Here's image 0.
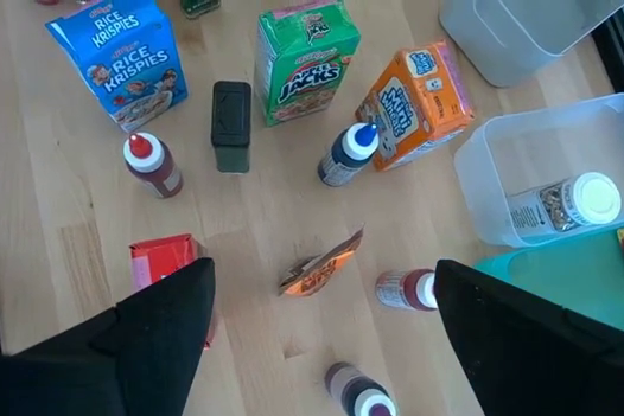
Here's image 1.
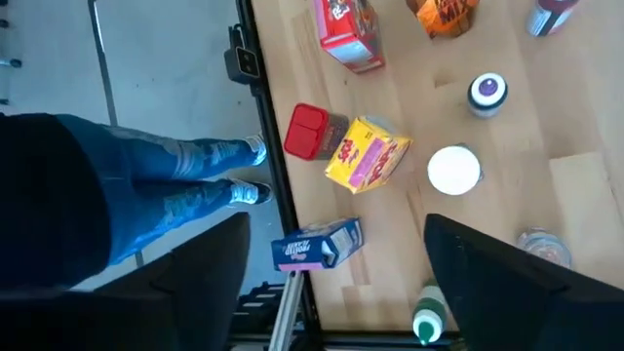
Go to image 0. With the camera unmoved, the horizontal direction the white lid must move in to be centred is left.
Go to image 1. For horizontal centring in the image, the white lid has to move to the left.
